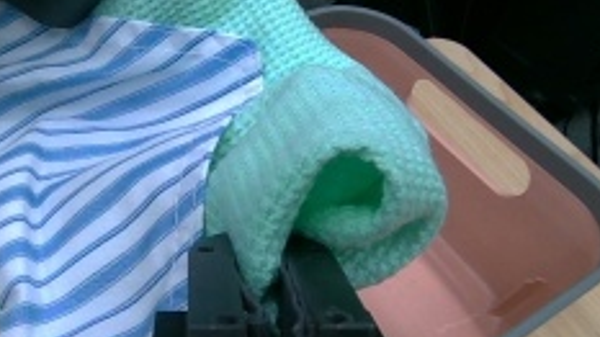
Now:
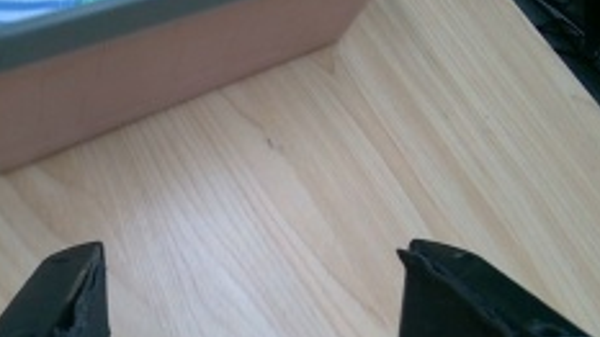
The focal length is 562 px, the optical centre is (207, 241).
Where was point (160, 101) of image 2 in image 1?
out of view
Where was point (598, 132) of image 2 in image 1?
out of view
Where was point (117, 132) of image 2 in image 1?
out of view
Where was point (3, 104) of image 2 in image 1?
out of view
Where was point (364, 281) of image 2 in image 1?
out of view
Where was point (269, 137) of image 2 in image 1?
out of view
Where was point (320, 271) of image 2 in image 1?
out of view
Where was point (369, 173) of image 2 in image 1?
out of view
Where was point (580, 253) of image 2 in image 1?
out of view
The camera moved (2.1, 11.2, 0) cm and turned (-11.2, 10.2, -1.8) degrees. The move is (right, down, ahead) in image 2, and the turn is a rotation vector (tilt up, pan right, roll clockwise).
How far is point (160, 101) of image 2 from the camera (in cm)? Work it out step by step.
In image 1: out of view, so can't triangulate
Depth by eye: about 26.0 cm
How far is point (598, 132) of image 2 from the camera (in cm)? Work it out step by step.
In image 1: out of view, so can't triangulate
Depth by eye: about 36.0 cm
